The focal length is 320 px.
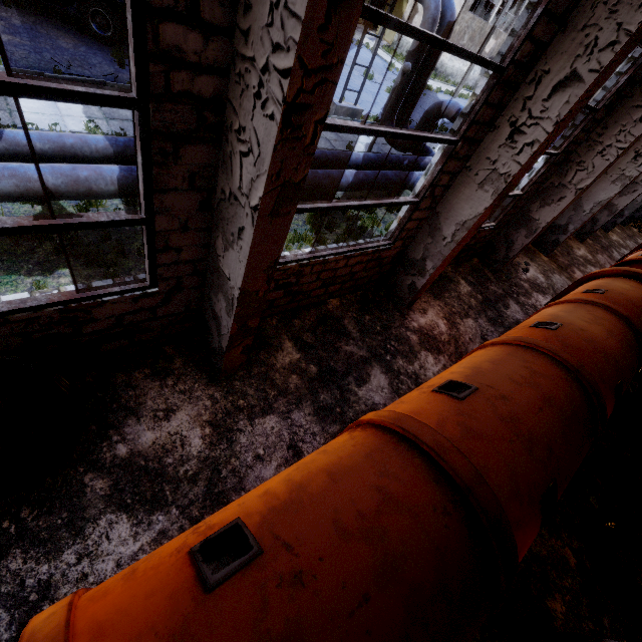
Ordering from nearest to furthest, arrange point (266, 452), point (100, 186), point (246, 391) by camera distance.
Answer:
point (266, 452) < point (246, 391) < point (100, 186)

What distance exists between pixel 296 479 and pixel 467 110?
5.56m

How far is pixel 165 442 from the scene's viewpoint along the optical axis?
4223mm

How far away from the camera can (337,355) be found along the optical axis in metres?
6.12

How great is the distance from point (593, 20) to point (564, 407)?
192 inches

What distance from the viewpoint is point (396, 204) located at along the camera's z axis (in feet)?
17.9

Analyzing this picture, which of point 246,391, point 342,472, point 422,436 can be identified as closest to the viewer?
point 342,472

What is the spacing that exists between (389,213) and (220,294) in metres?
8.91

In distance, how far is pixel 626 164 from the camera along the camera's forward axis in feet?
34.0

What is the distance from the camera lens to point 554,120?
4.56m

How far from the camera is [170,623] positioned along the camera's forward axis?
1858 mm

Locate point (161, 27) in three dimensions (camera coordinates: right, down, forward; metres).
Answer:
(-1.07, -1.96, 2.14)

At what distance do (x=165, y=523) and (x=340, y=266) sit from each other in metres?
4.62

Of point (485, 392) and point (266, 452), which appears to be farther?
point (266, 452)

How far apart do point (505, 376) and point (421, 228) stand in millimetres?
3614

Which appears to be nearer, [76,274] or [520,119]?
[520,119]

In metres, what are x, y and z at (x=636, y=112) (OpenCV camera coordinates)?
(6.88, -4.54, 7.00)

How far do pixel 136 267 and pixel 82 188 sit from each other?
153cm

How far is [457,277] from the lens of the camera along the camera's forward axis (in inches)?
368

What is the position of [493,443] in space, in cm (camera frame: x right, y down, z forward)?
(175, 125, 327)

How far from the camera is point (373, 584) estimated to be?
2170mm

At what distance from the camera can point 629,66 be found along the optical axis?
6.39 meters

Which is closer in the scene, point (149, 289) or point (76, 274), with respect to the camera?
point (149, 289)
